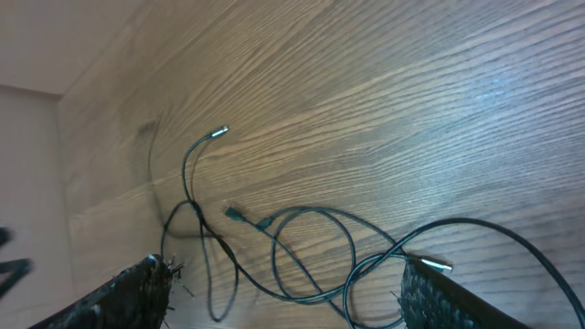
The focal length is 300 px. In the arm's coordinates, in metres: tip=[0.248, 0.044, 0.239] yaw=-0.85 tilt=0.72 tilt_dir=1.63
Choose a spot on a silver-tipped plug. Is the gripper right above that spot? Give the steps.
Silver-tipped plug: pixel (224, 128)
Going straight down, the gripper lands at: (430, 196)
Offset right in the image ≈ -0.307 m
Offset up in the image ≈ 0.086 m
Image right, in the arm's axes = (cos(yaw), sin(yaw)) = (cos(-0.85), sin(-0.85)) = (0.660, -0.751)
Image up, in the arm's axes = (-sin(yaw), cos(yaw)) = (0.751, 0.660)
Move = offset right · image right + offset up · image up = -0.307 · (0.660, -0.751) + 0.086 · (0.751, 0.660) = (-0.138, 0.287) m
Target = tip + move = (0.248, 0.044) + (-0.138, 0.287) = (0.110, 0.331) m
Distance to move = √((-0.138)² + 0.287²) = 0.318 m
Lined up (within 0.02 m)? 0.318 ≥ 0.02, so no
